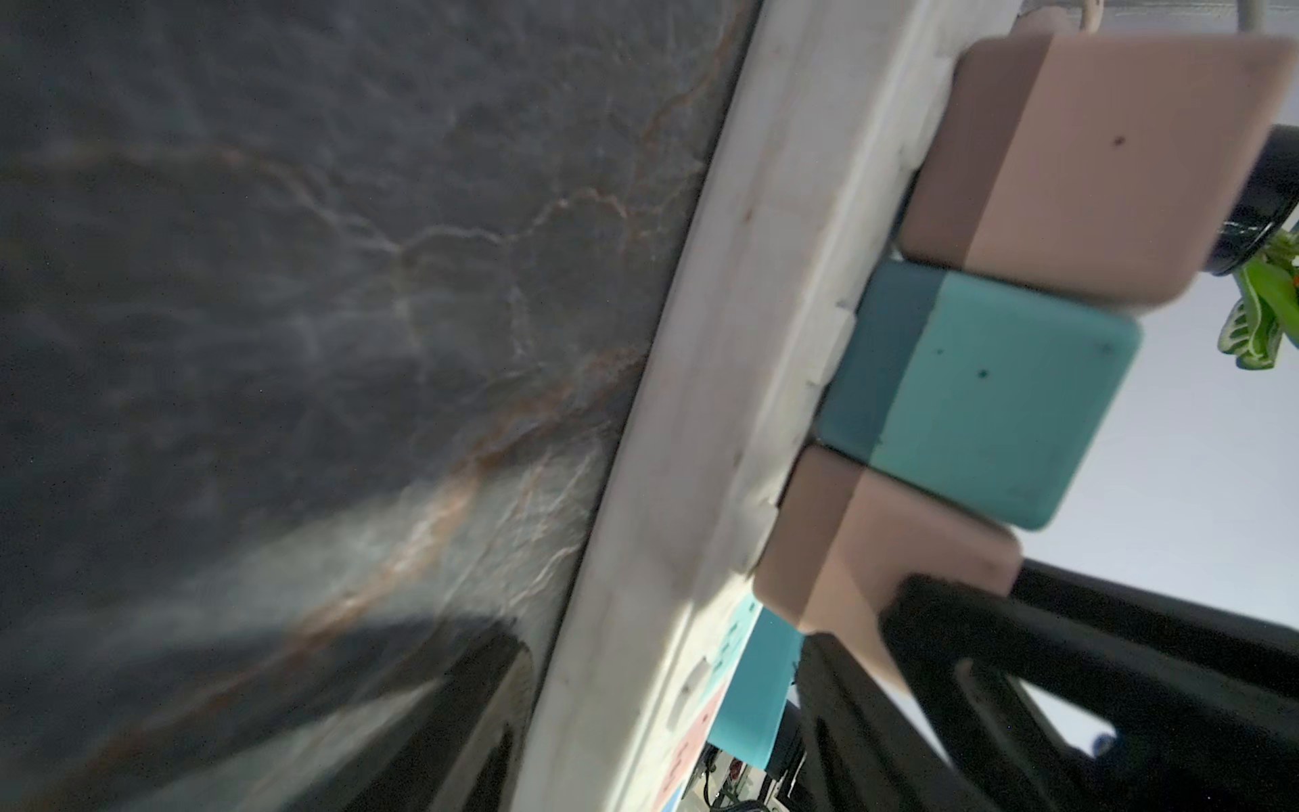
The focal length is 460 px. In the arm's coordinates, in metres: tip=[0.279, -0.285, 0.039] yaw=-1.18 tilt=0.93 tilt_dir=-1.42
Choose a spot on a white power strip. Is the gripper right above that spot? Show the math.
White power strip: pixel (846, 80)
Where the gripper would land: (655, 658)
Offset right in the picture ≈ 0.051 m
Offset up in the picture ≈ 0.092 m
Picture right, in the arm's axes = (cos(yaw), sin(yaw)) = (cos(-1.18), sin(-1.18)) = (0.381, -0.925)
Picture up, in the arm's axes = (-sin(yaw), cos(yaw)) = (0.925, 0.381)
Move = offset right * picture right + offset up * picture up = 0.051 * (0.381, -0.925) + 0.092 * (0.925, 0.381) = (0.105, -0.012) m
Goal = tip + move = (0.279, -0.285) + (0.105, -0.012) = (0.384, -0.297) m
Length of the move = sqrt(0.105^2 + (-0.012)^2) = 0.106 m
Lined up (within 0.02 m)? 0.106 >= 0.02, so no
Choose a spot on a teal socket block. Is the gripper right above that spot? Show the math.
Teal socket block: pixel (976, 381)
Where the gripper would land: (655, 658)
Offset right in the picture ≈ 0.058 m
Offset up in the picture ≈ 0.048 m
Picture right, in the arm's axes = (cos(yaw), sin(yaw)) = (cos(-1.18), sin(-1.18)) = (0.381, -0.925)
Picture up, in the arm's axes = (-sin(yaw), cos(yaw)) = (0.925, 0.381)
Move = offset right * picture right + offset up * picture up = 0.058 * (0.381, -0.925) + 0.048 * (0.925, 0.381) = (0.066, -0.035) m
Goal = tip + move = (0.279, -0.285) + (0.066, -0.035) = (0.345, -0.320) m
Length of the move = sqrt(0.066^2 + (-0.035)^2) = 0.075 m
Lined up (within 0.02 m)? 0.075 >= 0.02, so no
